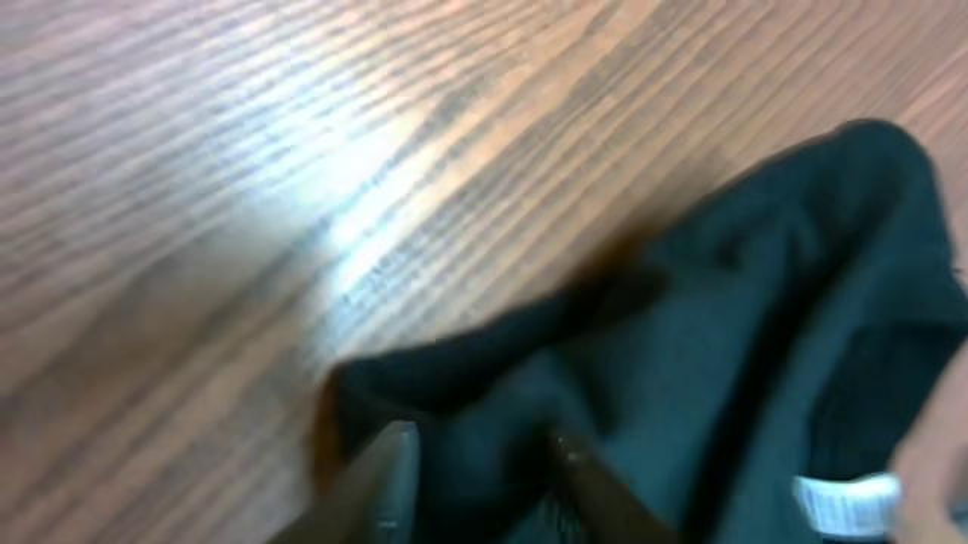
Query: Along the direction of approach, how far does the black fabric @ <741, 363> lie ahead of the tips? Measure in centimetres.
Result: 6.1 centimetres
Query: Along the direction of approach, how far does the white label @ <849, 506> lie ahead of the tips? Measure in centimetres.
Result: 6.9 centimetres
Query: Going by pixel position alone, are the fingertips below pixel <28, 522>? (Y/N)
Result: N
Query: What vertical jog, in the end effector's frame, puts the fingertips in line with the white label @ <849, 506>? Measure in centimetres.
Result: down: 10.5 centimetres
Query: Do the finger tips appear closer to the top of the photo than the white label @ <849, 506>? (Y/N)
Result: Y
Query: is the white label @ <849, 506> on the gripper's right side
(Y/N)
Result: Y
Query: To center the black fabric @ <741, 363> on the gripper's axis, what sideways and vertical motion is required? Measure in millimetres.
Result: right: 85 millimetres and down: 25 millimetres
